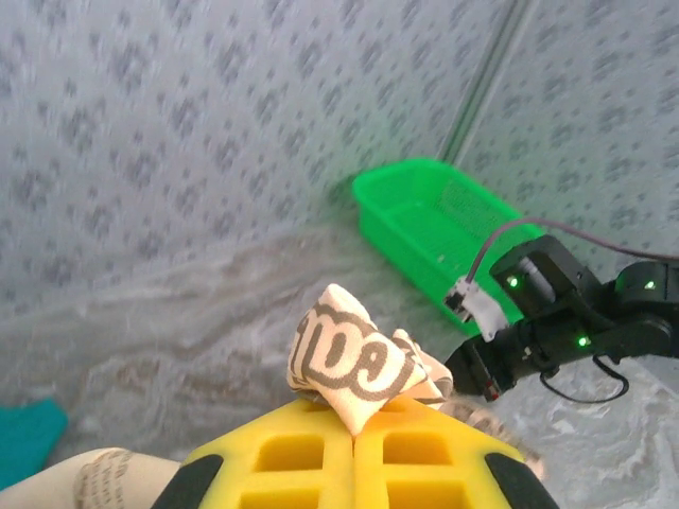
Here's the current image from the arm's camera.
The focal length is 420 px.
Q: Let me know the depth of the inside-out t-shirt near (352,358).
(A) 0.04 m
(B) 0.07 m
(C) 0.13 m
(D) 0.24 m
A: (B) 0.07 m
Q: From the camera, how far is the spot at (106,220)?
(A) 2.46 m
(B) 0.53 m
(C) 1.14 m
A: (B) 0.53 m
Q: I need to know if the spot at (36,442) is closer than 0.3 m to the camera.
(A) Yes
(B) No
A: (B) No
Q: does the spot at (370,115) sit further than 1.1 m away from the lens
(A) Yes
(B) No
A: (B) No
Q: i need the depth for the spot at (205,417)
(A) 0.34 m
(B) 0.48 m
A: (B) 0.48 m
